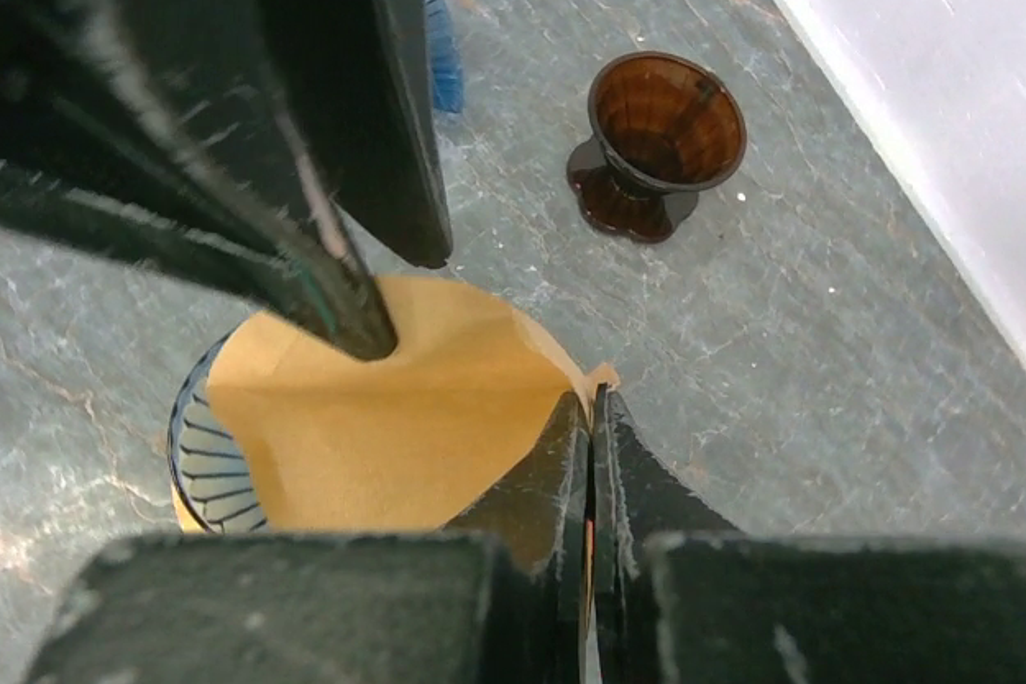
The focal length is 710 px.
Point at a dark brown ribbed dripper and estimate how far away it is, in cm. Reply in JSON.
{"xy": [659, 151], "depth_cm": 50.7}
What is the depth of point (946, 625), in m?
0.031
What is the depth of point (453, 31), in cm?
52.9
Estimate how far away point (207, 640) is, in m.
0.031
